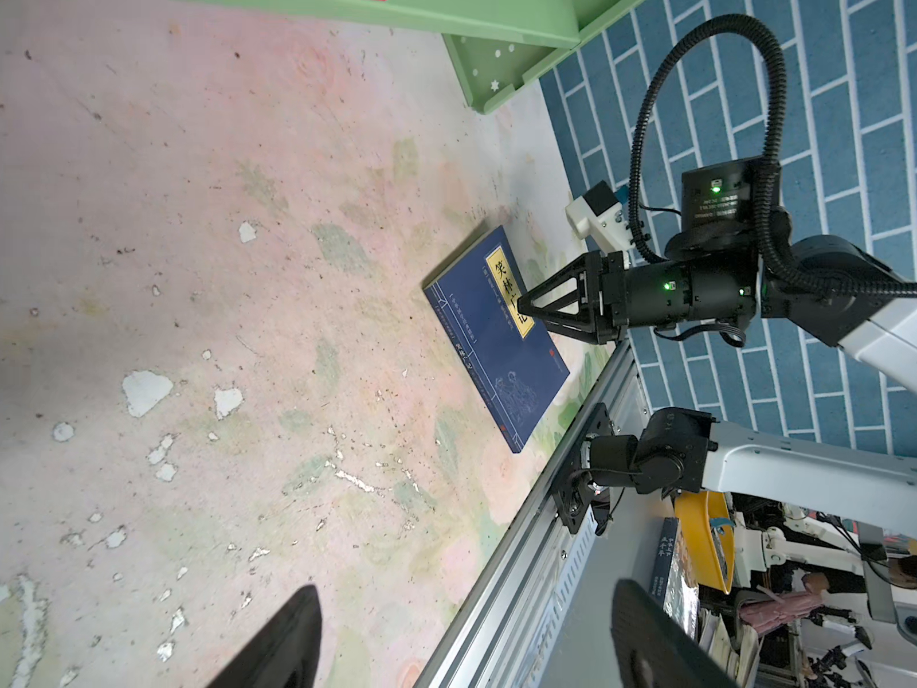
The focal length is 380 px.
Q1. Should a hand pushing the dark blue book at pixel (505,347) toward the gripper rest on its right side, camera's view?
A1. Yes

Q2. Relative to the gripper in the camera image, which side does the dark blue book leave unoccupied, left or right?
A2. Left

